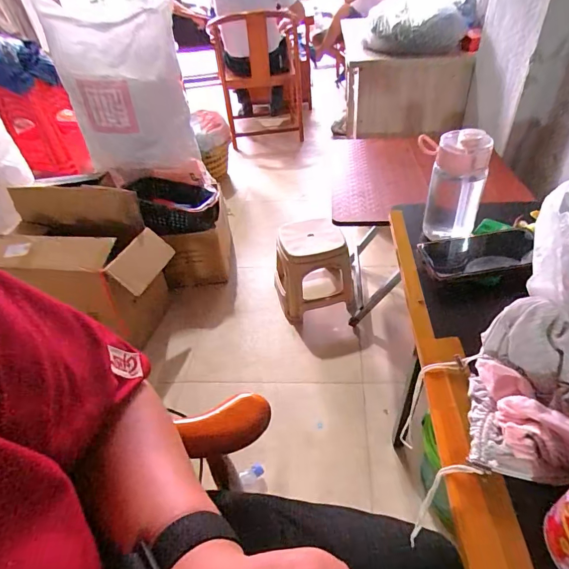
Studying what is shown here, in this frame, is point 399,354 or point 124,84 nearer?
point 399,354

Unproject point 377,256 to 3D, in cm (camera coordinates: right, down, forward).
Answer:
(41.2, -12.1, 160.6)

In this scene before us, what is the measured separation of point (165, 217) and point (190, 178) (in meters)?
0.29

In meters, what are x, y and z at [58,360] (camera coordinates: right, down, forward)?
(-0.150, 0.050, 0.268)

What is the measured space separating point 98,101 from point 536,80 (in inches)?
56.57

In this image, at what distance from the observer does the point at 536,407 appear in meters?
0.30

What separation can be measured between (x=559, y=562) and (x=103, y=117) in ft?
5.52

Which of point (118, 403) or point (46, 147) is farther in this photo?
point (46, 147)

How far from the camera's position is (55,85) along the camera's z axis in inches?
85.45

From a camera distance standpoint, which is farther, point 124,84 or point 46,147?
point 46,147

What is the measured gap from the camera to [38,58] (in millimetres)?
2043

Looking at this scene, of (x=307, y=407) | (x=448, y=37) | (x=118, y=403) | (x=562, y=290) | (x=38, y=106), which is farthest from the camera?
(x=38, y=106)

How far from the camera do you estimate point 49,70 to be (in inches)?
82.41

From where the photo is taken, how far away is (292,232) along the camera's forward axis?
1.41 metres

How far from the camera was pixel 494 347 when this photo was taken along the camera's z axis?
0.37m

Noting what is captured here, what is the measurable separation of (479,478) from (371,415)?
852mm

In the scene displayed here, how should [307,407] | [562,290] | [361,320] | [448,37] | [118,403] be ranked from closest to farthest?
[118,403], [562,290], [307,407], [361,320], [448,37]

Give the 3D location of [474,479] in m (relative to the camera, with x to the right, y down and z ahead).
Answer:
(0.157, 0.160, 0.303)

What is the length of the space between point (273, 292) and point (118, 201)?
2.188 ft

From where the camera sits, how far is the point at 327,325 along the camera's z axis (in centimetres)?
139.5

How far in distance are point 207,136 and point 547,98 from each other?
1761 millimetres

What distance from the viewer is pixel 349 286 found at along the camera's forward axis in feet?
4.51

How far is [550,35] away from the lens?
93.4 centimetres
